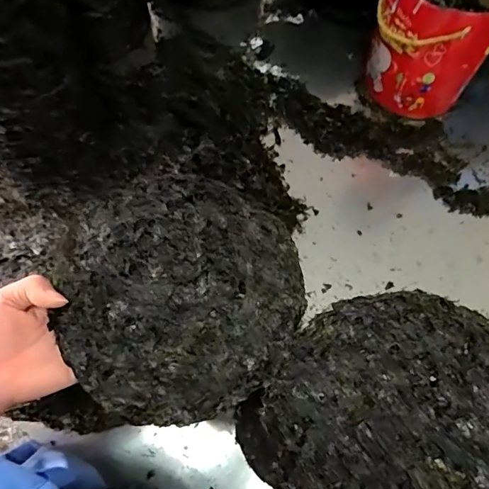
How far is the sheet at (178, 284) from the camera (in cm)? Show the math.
Edges: (52, 314), (304, 312)
Physical span ≈ 19.9 cm
Span in pixels = √((304 − 52)² + (314 − 312)²) = 252 px
Focal length ≈ 430 px
Depth = focal length × physical span ÷ span in pixels = 430 × 19.9 ÷ 252 = 34.0 cm
